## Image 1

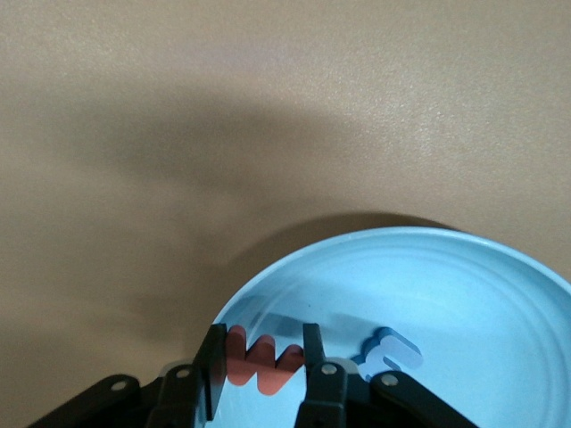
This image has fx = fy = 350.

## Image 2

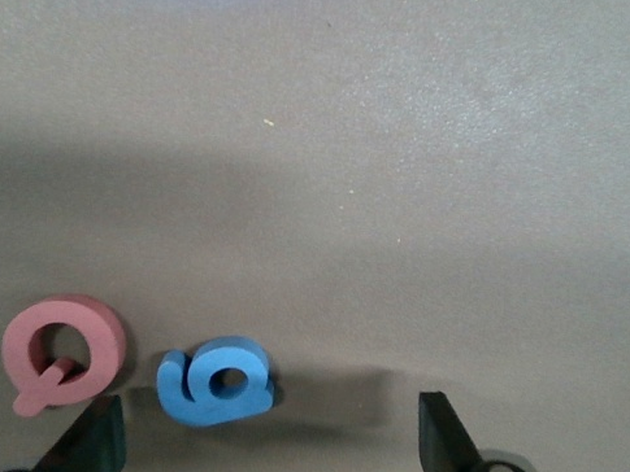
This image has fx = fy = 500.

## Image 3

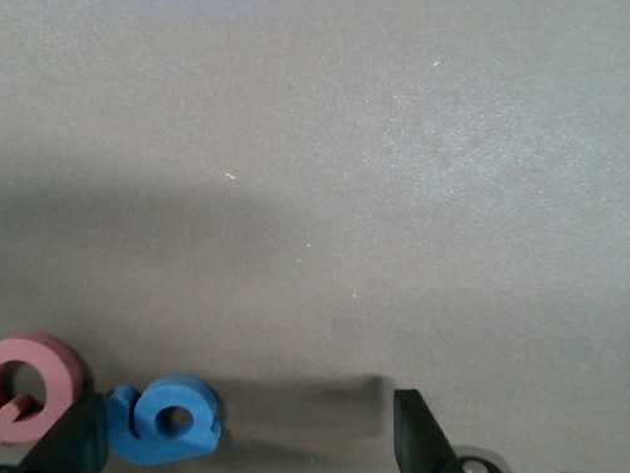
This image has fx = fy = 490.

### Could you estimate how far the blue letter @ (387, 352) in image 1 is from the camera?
16.6 cm

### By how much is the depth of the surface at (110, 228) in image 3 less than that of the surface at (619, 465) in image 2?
3.4 cm

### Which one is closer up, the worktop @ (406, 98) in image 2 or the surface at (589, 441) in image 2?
the worktop @ (406, 98) in image 2

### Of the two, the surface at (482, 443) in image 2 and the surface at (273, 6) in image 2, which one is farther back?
the surface at (482, 443) in image 2

